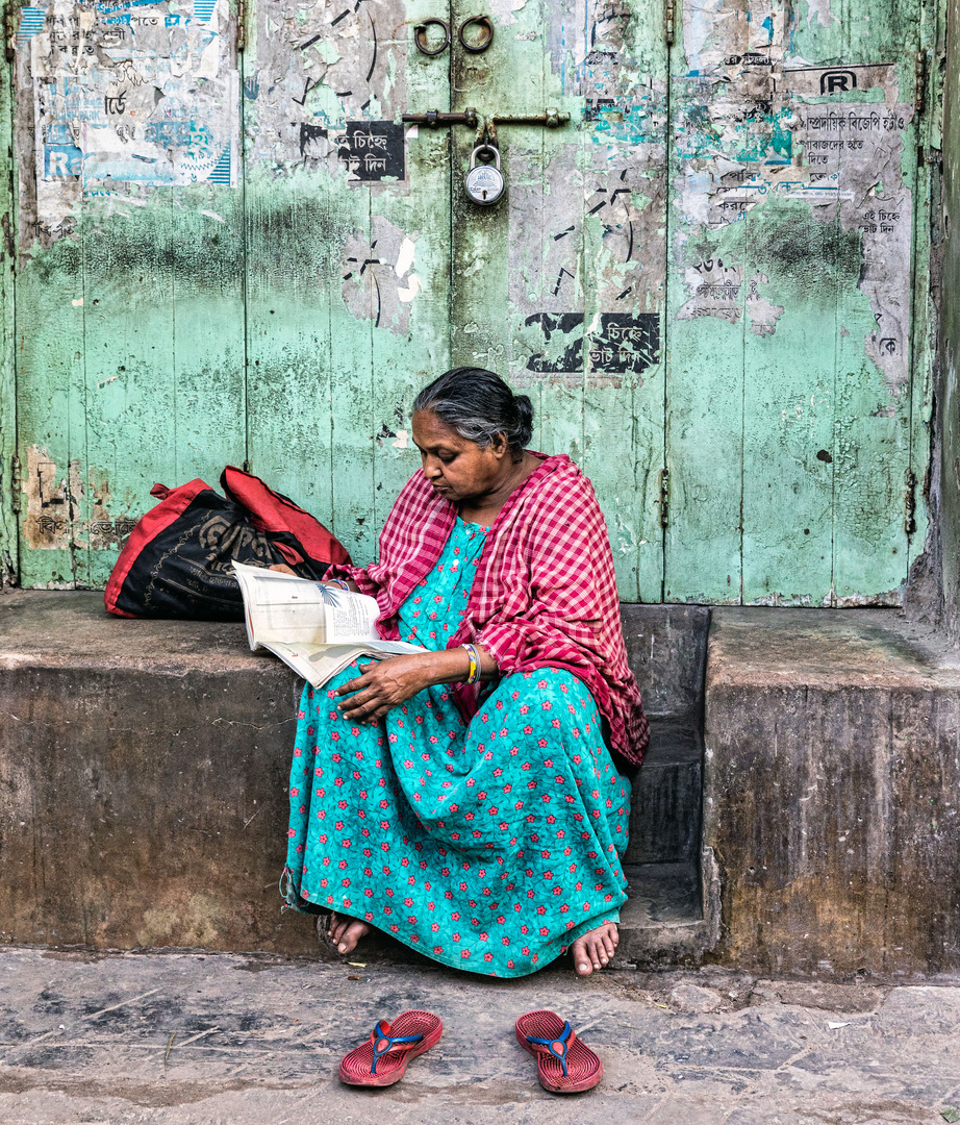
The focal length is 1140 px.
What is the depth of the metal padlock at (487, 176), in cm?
312.5
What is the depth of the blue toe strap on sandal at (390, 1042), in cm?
207.8
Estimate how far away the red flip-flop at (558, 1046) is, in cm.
206.4
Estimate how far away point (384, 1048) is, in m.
2.084
